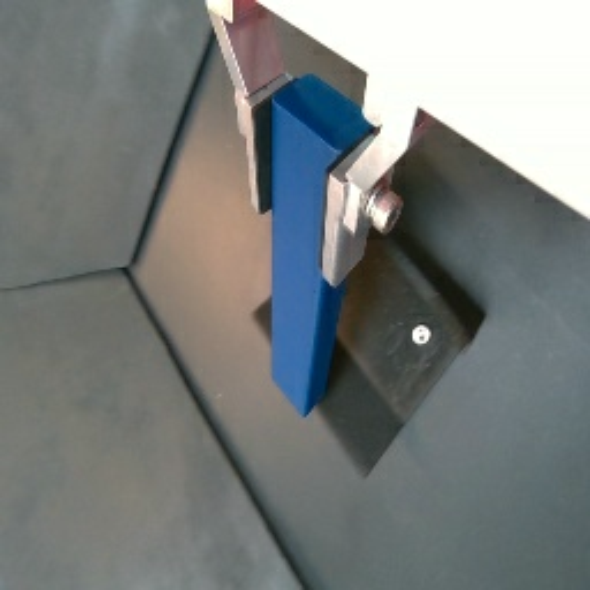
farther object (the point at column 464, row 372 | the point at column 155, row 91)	The point at column 155, row 91
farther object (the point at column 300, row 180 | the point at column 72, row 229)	The point at column 72, row 229
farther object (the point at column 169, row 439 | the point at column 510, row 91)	The point at column 169, row 439
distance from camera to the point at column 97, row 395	37 cm
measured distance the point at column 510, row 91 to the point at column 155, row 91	34 cm
